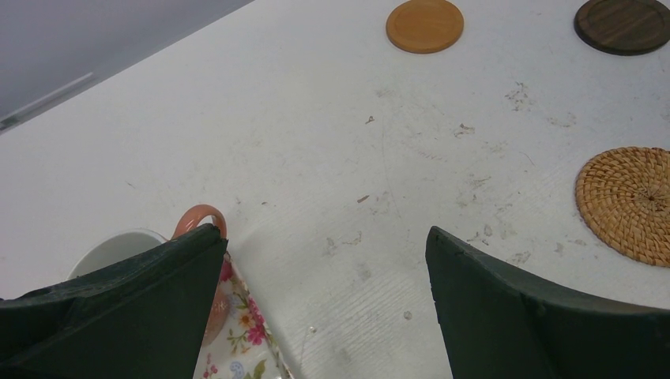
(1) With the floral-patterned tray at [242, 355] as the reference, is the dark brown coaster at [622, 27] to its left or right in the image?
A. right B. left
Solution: A
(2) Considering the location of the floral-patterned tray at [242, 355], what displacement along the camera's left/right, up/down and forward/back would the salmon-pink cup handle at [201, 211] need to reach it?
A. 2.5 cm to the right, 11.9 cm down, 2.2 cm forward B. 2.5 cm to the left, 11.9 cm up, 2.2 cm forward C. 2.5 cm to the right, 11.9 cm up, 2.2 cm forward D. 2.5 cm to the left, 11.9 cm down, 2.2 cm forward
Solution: A
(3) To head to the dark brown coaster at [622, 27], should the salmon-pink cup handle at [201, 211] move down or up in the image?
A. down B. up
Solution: B
